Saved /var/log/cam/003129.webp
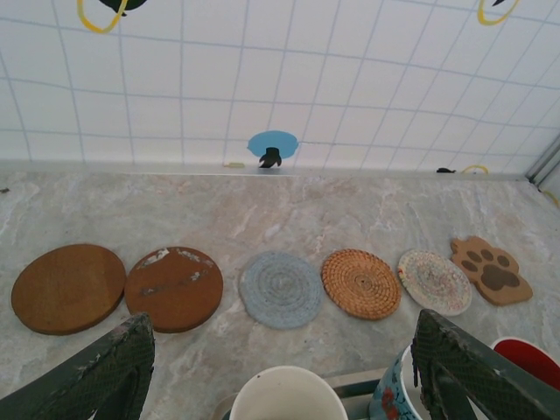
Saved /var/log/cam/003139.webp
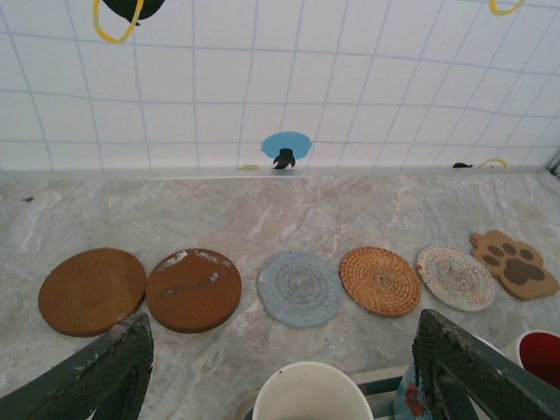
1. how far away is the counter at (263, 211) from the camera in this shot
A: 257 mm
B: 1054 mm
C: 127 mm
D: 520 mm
D
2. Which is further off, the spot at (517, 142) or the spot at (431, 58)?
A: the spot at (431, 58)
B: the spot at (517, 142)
B
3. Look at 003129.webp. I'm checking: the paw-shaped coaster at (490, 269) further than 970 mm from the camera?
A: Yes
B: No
B
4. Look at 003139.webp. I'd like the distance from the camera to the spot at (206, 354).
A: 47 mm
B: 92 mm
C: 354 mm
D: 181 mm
C
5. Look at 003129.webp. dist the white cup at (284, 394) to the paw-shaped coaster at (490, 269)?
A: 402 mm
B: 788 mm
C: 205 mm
A
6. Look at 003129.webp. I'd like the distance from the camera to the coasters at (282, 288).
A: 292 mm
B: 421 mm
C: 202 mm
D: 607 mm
B
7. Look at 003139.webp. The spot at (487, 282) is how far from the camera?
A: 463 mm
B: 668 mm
A
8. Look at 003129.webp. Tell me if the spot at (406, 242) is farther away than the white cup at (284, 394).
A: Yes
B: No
A
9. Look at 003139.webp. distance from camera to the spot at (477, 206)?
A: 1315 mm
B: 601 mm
B
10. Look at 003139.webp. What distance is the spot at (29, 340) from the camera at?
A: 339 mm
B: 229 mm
A
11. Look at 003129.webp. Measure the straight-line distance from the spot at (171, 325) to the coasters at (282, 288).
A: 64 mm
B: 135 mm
B
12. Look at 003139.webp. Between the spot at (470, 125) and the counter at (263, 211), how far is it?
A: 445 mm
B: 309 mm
A
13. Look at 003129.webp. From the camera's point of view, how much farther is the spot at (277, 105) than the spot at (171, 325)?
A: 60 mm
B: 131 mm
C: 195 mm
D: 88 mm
C
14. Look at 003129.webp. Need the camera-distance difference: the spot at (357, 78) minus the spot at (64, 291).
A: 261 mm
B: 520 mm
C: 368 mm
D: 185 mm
D
